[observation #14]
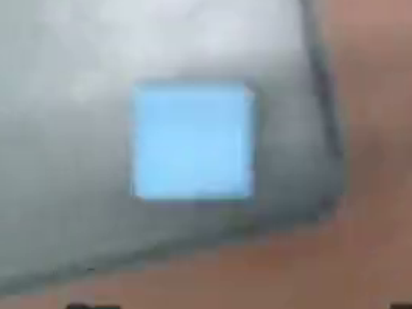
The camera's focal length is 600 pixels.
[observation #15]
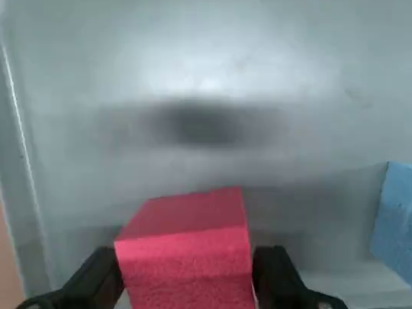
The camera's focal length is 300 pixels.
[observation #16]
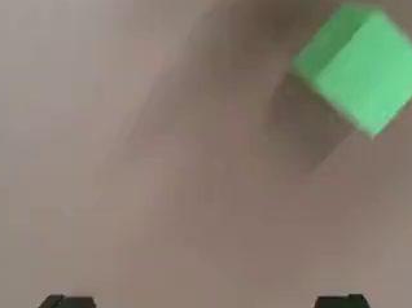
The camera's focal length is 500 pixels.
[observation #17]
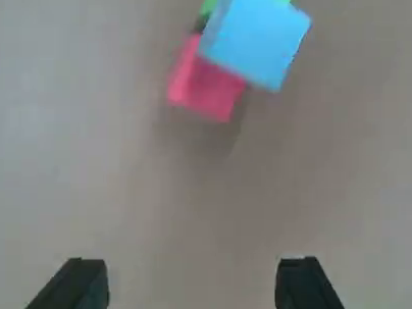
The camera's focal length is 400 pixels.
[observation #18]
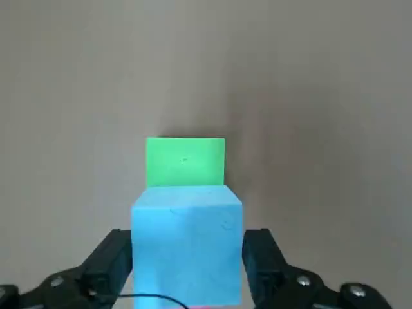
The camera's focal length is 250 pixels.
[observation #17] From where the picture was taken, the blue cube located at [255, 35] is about 28.9 cm away.
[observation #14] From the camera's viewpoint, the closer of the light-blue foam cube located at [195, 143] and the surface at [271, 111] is the light-blue foam cube located at [195, 143].
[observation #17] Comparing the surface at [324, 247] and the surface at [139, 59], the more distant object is the surface at [324, 247].
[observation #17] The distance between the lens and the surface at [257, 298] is 48.9 cm.
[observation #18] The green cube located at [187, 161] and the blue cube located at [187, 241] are 7.6 cm apart.
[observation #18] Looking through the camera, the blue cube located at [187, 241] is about 13.3 cm away.
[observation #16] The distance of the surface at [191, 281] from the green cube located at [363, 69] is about 22.8 cm.
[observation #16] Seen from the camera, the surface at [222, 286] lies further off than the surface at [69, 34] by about 8.4 cm.
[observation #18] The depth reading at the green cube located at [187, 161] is 19.6 cm.
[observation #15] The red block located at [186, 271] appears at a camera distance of 12.3 cm.
